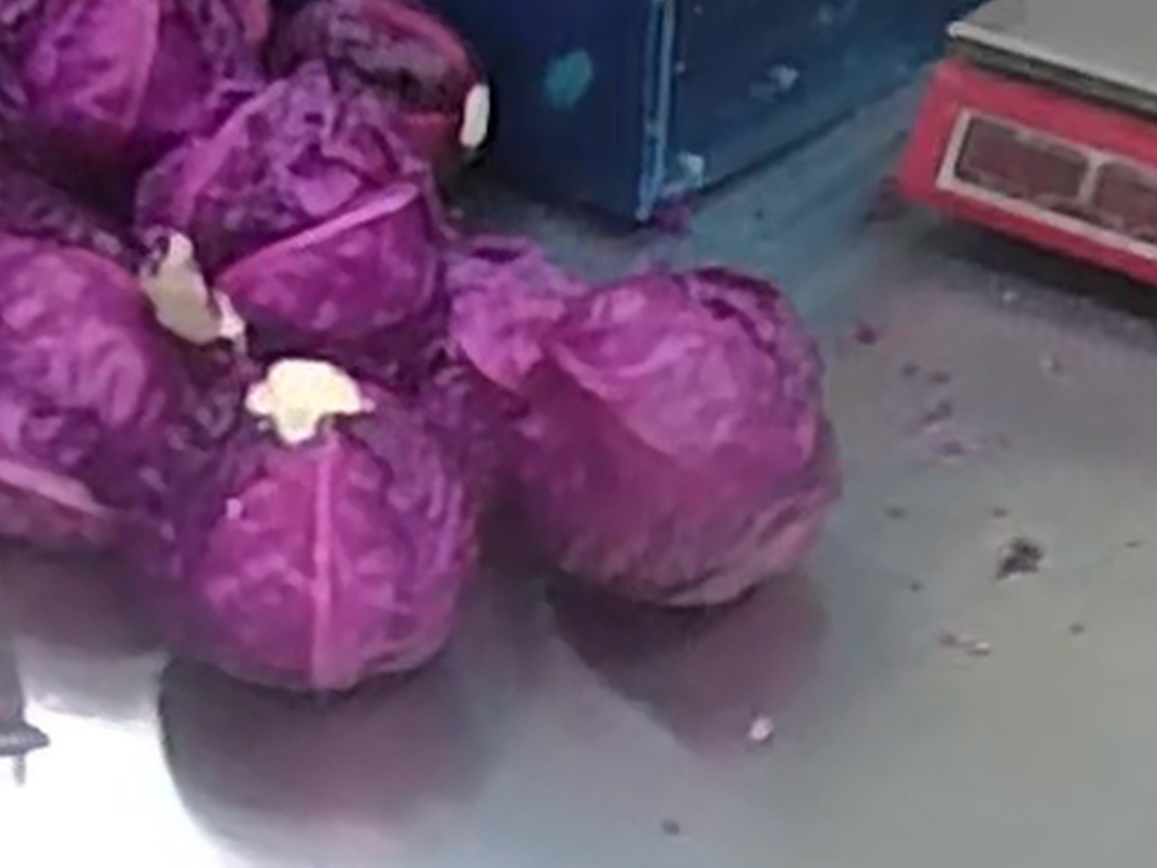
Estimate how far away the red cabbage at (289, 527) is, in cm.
71.3
